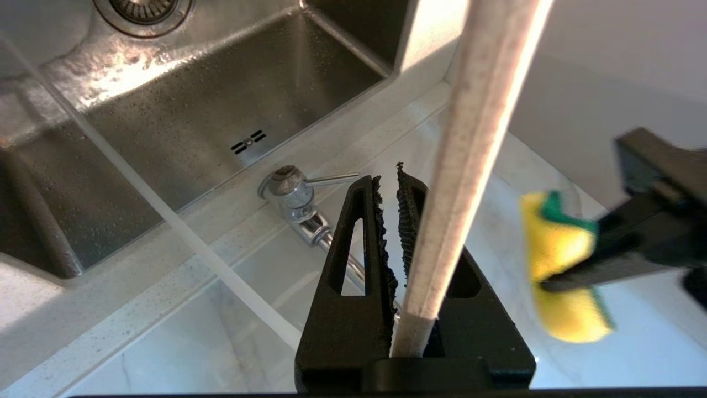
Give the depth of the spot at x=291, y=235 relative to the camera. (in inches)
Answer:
22.9
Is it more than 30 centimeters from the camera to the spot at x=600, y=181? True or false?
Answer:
True.
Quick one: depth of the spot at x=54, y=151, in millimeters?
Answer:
443
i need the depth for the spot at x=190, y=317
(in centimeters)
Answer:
49.0
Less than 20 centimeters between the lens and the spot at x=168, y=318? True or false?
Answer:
False.
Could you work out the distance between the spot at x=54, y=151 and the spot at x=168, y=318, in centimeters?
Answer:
26.0
